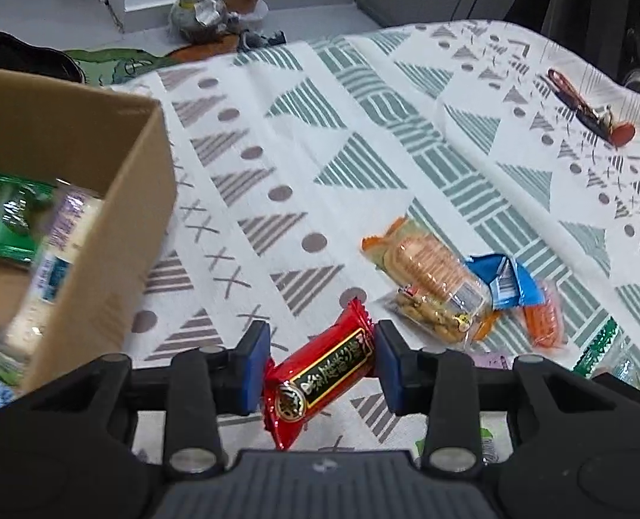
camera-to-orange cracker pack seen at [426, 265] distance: 0.288 metres
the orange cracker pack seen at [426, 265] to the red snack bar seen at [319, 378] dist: 0.173 metres
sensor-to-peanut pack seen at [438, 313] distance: 0.268 metres
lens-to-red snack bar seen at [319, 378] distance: 0.134 metres
